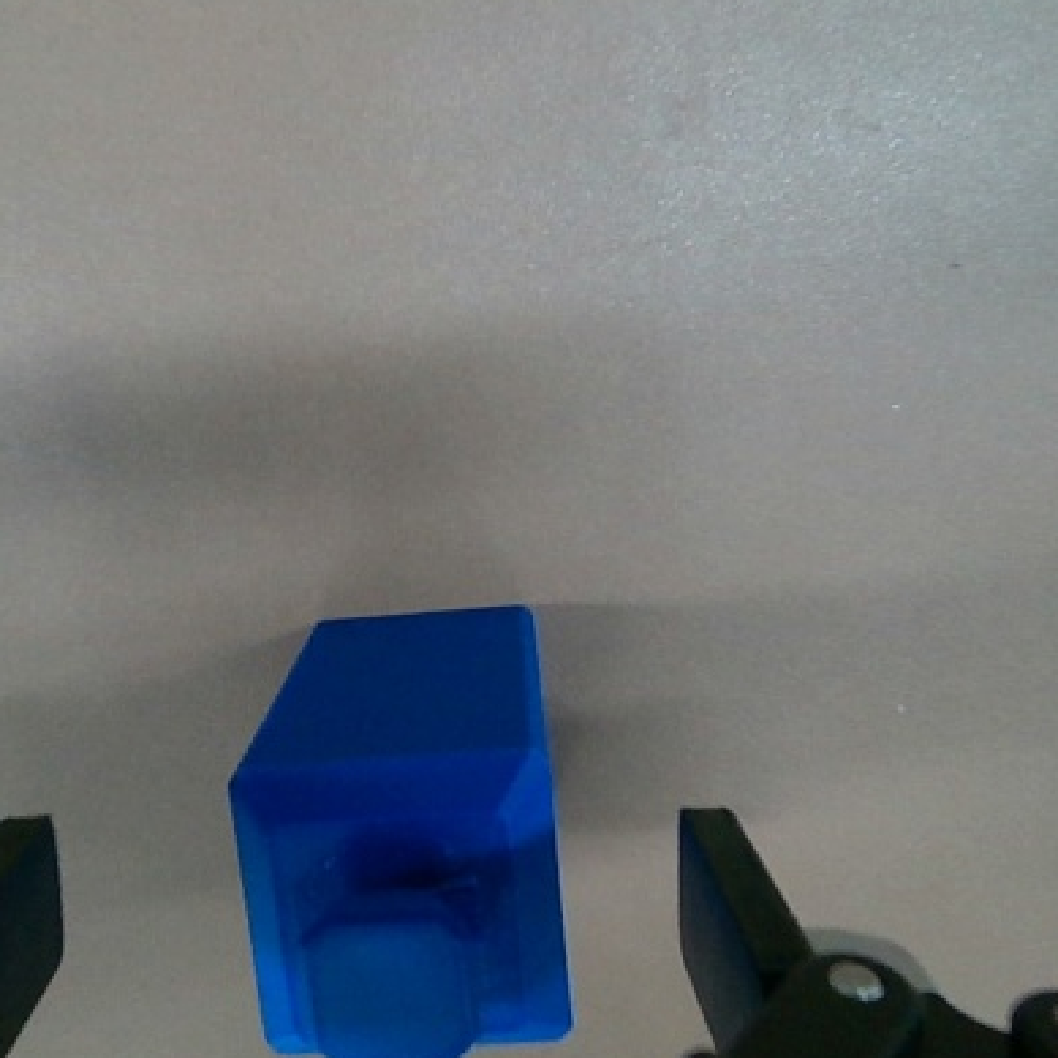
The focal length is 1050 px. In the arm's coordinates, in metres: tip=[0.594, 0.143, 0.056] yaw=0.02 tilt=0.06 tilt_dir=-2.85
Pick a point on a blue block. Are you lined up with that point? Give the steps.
Blue block: at (393, 784)
Spot straight below the gripper: (378, 804)
Gap right in the picture: about 0.003 m
Gap up in the picture: about 0.006 m
Picture right, in the arm's axes = (cos(yaw), sin(yaw)) = (cos(0.02), sin(0.02)) = (1.000, 0.020)
Picture up, in the arm's axes = (-sin(yaw), cos(yaw)) = (-0.020, 1.000)
Move = gap right * picture right + gap up * picture up = 0.003 * (1.000, 0.020) + 0.006 * (-0.020, 1.000) = (0.003, 0.006) m
Target = tip + move = (0.594, 0.143) + (0.003, 0.006) = (0.597, 0.149) m
Distance to move = sqrt(0.003^2 + 0.006^2) = 0.007 m
Lined up (within 0.02 m)? 0.007 < 0.02, so yes
